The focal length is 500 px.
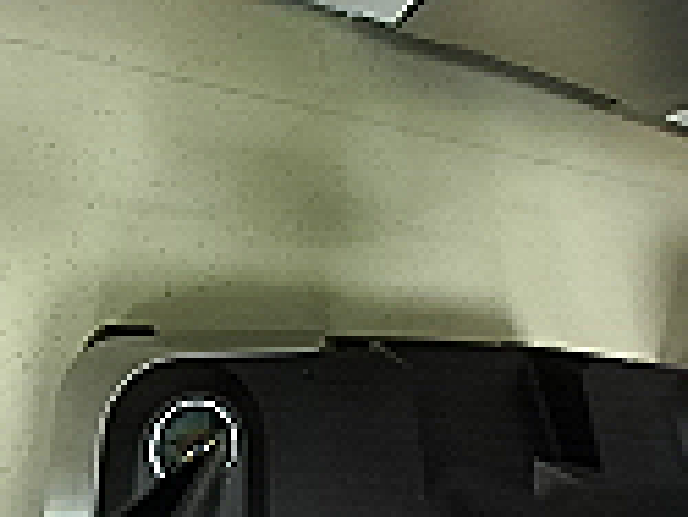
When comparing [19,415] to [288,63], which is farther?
[288,63]

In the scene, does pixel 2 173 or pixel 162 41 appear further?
pixel 162 41

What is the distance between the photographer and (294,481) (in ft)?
1.056

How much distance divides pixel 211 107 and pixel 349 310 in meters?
0.338

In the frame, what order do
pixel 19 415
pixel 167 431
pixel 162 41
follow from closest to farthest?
pixel 167 431 < pixel 19 415 < pixel 162 41

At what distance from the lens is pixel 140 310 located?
1.850 feet

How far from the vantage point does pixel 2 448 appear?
478 millimetres

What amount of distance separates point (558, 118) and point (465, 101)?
0.241 meters

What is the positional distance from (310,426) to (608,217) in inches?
36.00

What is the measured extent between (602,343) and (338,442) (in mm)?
783

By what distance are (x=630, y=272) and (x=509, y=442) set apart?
724mm

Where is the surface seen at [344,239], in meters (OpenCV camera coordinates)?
(-0.001, -0.028, 0.723)

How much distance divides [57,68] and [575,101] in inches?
37.39

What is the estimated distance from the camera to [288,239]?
68.0 cm

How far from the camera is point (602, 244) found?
40.24 inches

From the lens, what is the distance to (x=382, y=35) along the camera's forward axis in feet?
2.748

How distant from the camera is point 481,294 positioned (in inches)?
32.95

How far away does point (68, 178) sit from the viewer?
55.7 cm

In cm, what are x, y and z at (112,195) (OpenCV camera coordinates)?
(-27.8, -7.6, 57.7)

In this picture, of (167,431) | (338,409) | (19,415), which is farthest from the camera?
(19,415)

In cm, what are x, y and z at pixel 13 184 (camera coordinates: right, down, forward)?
(-37.0, -8.4, 52.8)

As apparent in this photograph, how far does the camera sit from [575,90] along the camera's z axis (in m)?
1.066

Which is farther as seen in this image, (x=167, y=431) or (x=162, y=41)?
(x=162, y=41)
